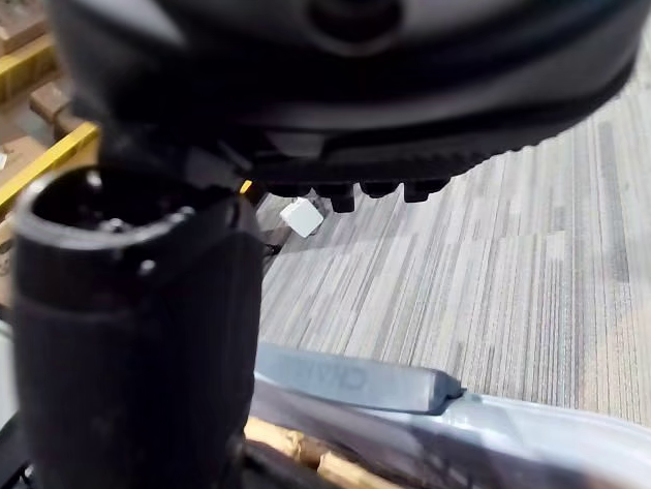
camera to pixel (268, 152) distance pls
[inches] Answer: 2.4
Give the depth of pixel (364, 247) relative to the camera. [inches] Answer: 51.2
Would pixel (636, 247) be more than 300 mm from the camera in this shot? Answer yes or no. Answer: yes
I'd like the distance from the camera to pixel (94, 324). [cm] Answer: 4.6
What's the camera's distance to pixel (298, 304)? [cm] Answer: 137.2
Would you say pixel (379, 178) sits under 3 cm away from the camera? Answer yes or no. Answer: no
